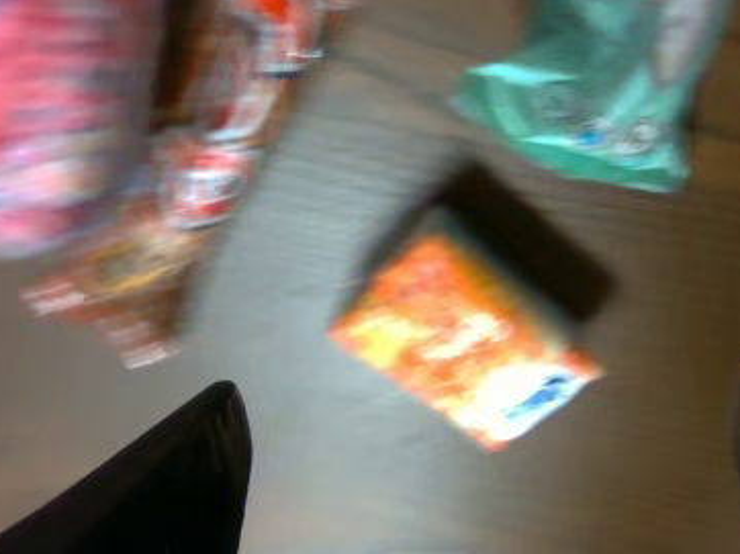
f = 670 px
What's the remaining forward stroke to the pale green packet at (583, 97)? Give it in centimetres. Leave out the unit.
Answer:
8.2
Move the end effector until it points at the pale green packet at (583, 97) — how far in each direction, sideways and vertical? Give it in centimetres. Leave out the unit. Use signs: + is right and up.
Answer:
(2.7, 2.4)
